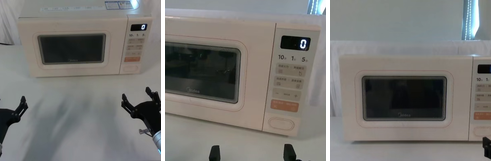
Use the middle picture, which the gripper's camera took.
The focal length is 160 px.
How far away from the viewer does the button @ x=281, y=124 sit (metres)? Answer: Estimated at 0.370 metres.
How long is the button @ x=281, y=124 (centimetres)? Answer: around 5.8 centimetres
